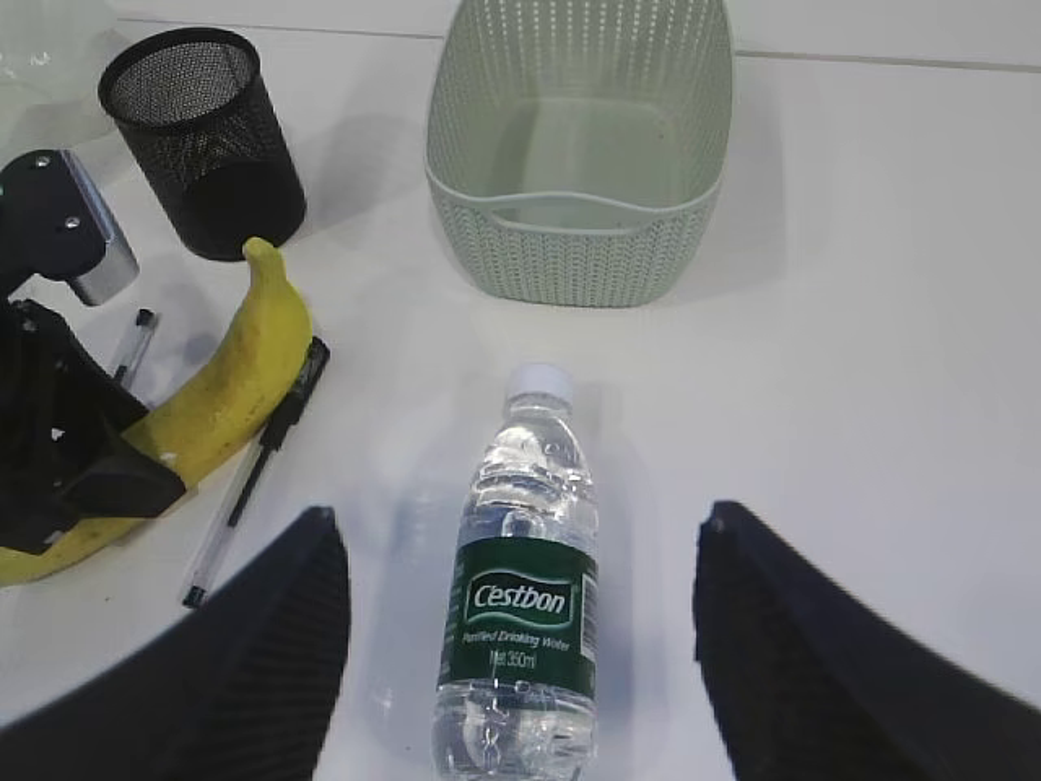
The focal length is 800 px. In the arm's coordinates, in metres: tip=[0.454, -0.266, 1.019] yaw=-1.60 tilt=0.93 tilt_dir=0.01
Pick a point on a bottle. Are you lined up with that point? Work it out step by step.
Bottle: at (514, 716)
Going straight down, the gripper lands at: (536, 685)
Error right in the picture ≈ -0.008 m
Error up in the picture ≈ -0.010 m
Picture right, in the arm's axes = (cos(yaw), sin(yaw)) = (cos(-1.60), sin(-1.60)) = (-0.029, -1.000)
Picture up, in the arm's axes = (-sin(yaw), cos(yaw)) = (1.000, -0.029)
Move = error right × picture right + error up × picture up = -0.008 × (-0.029, -1.000) + (-0.010) × (1.000, -0.029) = (-0.010, 0.008) m
New position = tip + move = (0.454, -0.266) + (-0.010, 0.008) = (0.444, -0.258) m
Length of the move = √((-0.010)² + 0.008²) = 0.013 m
Lined up (within 0.02 m)? 0.013 < 0.02, so yes
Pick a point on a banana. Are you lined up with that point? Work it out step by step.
Banana: at (225, 402)
Going straight down, the gripper lands at: (536, 685)
Error right in the picture ≈ -0.145 m
Error up in the picture ≈ 0.132 m
Picture right, in the arm's axes = (cos(yaw), sin(yaw)) = (cos(-1.60), sin(-1.60)) = (-0.029, -1.000)
Picture up, in the arm's axes = (-sin(yaw), cos(yaw)) = (1.000, -0.029)
Move = error right × picture right + error up × picture up = -0.145 × (-0.029, -1.000) + 0.132 × (1.000, -0.029) = (0.136, 0.141) m
New position = tip + move = (0.454, -0.266) + (0.136, 0.141) = (0.590, -0.125) m
Length of the move = √(0.136² + 0.141²) = 0.196 m
Lined up (within 0.02 m)? 0.196 ≥ 0.02, so no
